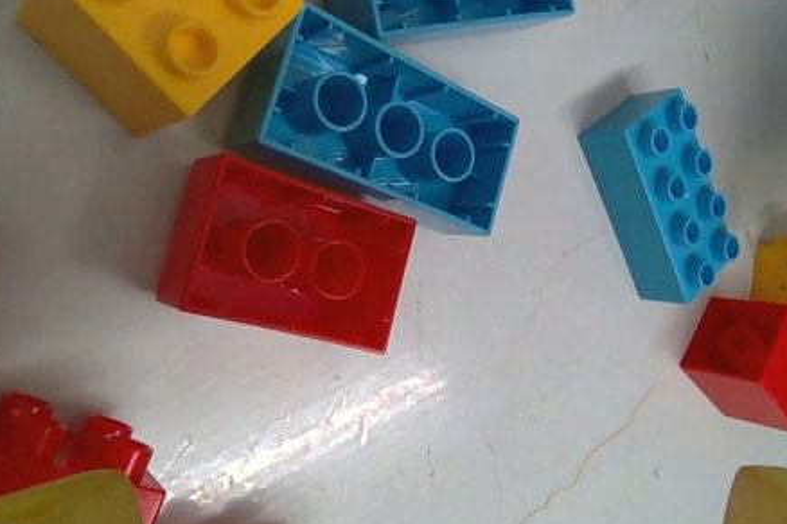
To be placed on the red lego at (272, 252), does the blue brick at (647, 162) have to go down or up in the frame? down
Moving the red lego at (272, 252) toward the blue brick at (647, 162): is that a move to the left or to the right in this view? right
Hey, in this wrist-cam shot, is the red lego at (272, 252) down or up from the blue lego at (336, 110)? down
Is the gripper on the left-hand side of the blue lego at (336, 110)? no
